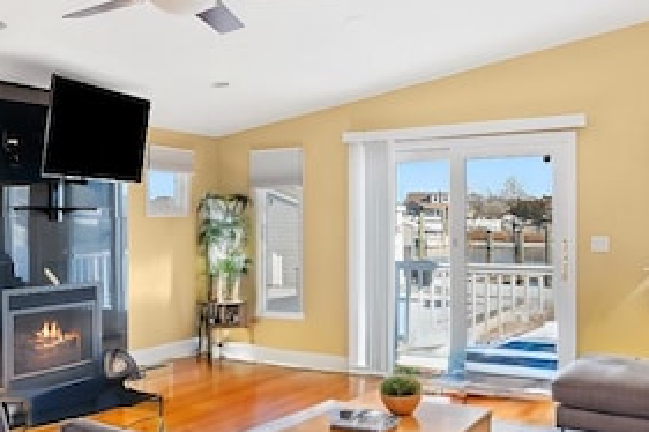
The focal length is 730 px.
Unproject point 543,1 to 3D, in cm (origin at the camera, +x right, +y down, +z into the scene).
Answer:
(146, -146, 544)

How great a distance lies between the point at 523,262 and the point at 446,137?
1.30m

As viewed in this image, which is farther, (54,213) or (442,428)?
(54,213)

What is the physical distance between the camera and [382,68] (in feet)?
21.1

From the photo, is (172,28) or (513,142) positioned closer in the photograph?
(172,28)

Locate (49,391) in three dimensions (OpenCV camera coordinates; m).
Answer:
(-2.13, 1.36, 5.30)

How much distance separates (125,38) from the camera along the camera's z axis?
16.1ft

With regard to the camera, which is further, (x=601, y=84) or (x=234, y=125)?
(x=234, y=125)

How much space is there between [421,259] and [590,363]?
2.29 m

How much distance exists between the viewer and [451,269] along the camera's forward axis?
6957 millimetres

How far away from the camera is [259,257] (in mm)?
7805

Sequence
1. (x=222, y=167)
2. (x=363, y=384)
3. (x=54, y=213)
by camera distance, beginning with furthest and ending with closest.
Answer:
(x=222, y=167)
(x=363, y=384)
(x=54, y=213)

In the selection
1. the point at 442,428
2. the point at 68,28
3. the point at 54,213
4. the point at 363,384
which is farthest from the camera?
the point at 363,384

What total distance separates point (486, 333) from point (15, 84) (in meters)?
4.64

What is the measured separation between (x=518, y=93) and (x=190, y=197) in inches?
132

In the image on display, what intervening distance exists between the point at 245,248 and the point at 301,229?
65cm

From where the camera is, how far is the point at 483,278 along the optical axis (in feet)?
22.6

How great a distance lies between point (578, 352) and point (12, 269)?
4674mm

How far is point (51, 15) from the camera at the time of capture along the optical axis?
4.26 metres

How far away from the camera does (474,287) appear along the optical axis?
6.91 meters

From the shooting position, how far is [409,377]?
393 centimetres

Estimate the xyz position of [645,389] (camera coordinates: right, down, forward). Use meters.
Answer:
(1.86, 1.04, 4.59)

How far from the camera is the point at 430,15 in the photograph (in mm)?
5303
